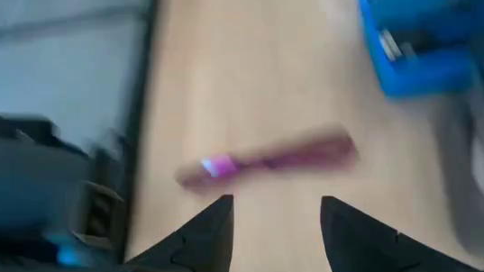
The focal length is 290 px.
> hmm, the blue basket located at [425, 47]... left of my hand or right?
From what I can see, right.
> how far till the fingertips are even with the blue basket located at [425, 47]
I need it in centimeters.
Approx. 17.5 cm.
